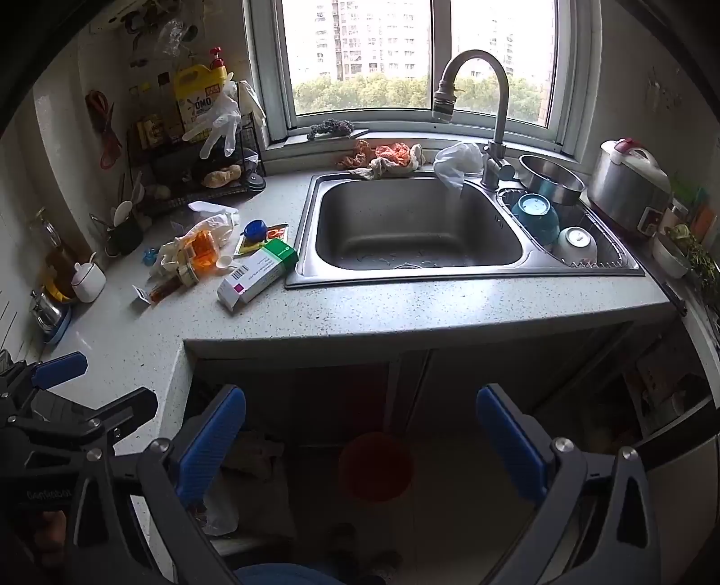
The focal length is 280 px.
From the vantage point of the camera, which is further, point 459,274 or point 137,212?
point 137,212

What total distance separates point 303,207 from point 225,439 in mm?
533

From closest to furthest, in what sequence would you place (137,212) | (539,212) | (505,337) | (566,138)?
(505,337) < (539,212) < (137,212) < (566,138)

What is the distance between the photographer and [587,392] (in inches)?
34.50

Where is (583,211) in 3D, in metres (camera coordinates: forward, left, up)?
(0.562, -0.632, 0.270)

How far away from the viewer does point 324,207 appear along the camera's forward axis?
60.5 cm

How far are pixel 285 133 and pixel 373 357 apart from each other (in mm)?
700

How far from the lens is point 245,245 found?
0.468m

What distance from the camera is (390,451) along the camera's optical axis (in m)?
0.773

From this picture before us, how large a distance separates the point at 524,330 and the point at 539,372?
12.93 inches

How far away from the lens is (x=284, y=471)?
774mm

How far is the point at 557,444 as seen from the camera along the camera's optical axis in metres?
0.062

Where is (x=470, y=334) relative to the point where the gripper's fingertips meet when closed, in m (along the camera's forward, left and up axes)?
(0.217, -0.144, -0.002)

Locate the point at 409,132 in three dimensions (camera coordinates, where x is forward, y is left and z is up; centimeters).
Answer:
(68.7, -13.8, 50.8)

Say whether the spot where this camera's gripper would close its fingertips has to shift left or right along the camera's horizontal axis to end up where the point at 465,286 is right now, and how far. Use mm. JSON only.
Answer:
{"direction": "right", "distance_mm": 150}

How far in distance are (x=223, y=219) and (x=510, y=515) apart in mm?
1267

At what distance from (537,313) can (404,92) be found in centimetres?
75.2

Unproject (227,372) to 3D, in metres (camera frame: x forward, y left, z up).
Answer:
(0.420, 0.230, -0.114)

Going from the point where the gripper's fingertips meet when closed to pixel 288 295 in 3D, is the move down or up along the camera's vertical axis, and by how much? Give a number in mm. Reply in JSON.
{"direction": "up", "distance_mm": 51}

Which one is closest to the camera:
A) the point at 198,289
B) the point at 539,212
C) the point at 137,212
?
the point at 198,289

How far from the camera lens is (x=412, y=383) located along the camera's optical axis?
50.8 cm

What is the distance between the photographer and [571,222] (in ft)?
1.907

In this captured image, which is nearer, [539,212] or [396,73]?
[539,212]

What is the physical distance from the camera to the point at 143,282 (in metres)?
0.437

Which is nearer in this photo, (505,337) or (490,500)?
(505,337)

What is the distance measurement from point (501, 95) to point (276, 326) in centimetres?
66.4

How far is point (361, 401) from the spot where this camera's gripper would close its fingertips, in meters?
0.470
